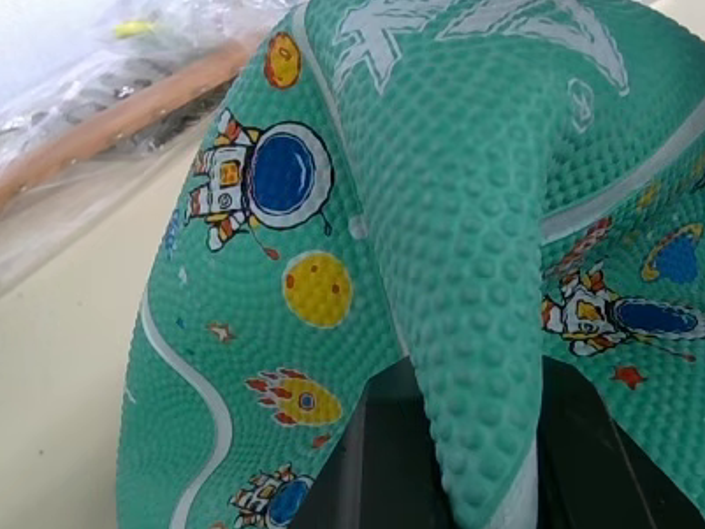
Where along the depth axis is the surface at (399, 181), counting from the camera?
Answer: 7.5 centimeters
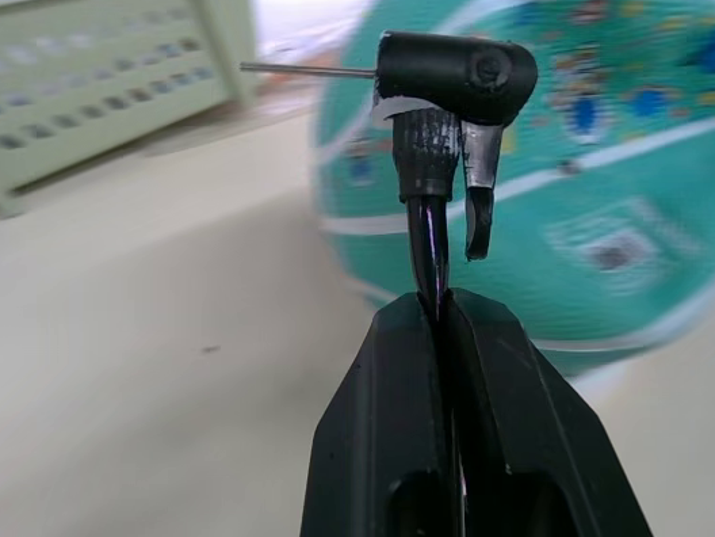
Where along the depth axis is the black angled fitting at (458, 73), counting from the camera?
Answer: 9.0 centimeters
